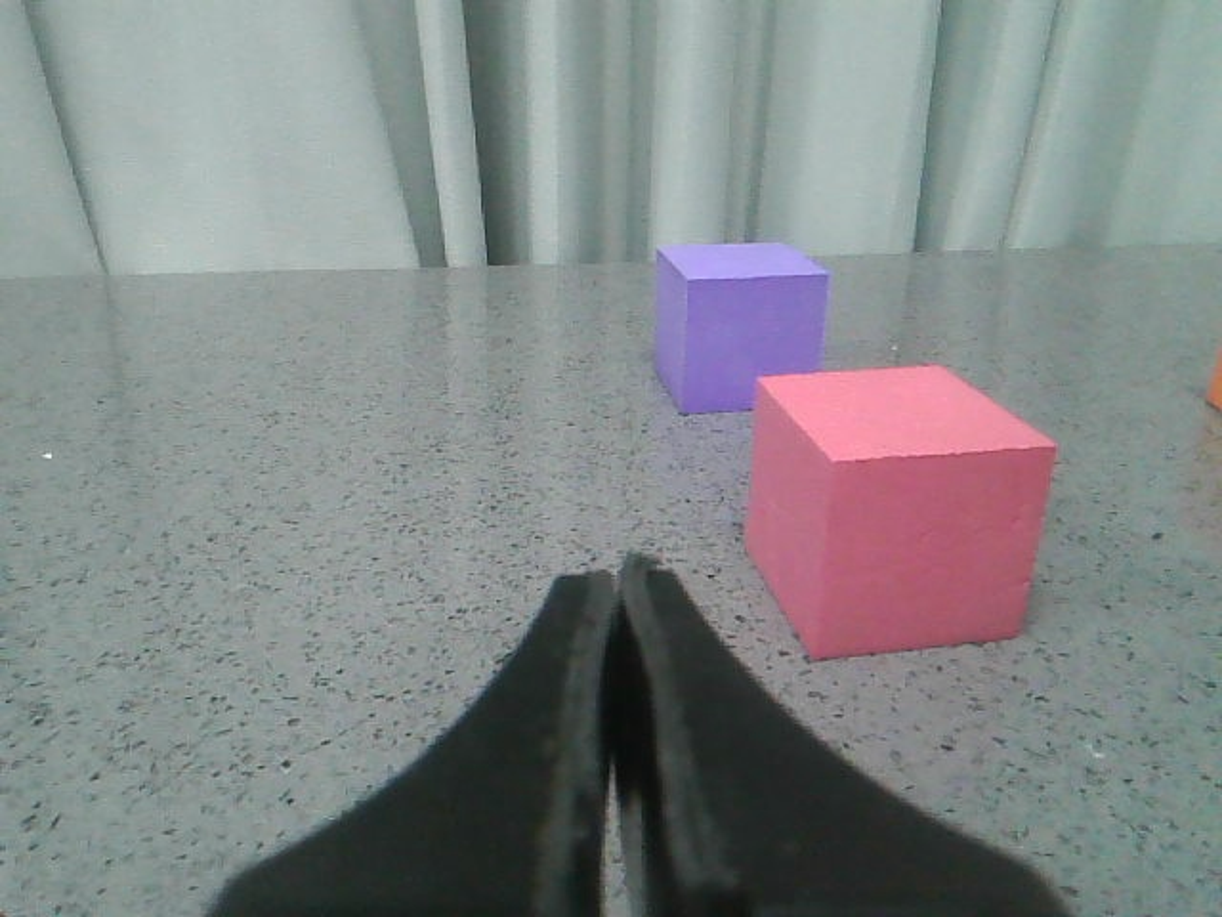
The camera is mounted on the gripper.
the pink-red cube at (898,482) aperture needed = 8.6 centimetres
point-to-point distance the pink-red cube at (898,482)–the purple cube at (739,306) = 16.7 centimetres
depth order the pink-red cube at (898,482) vs the purple cube at (739,306) - farther = the purple cube
